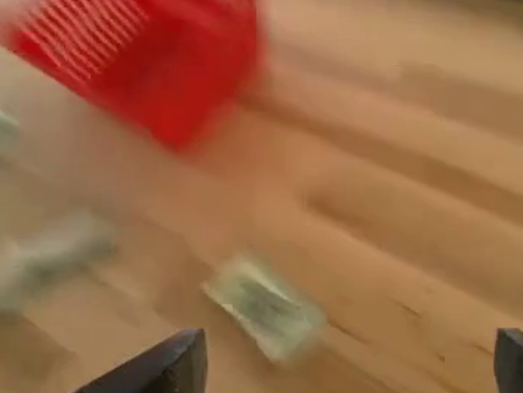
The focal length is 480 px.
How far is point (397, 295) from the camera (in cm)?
23.5
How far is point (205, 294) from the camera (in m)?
0.257
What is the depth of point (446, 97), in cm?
27.2
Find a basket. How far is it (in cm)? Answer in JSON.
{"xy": [137, 51], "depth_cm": 33.6}
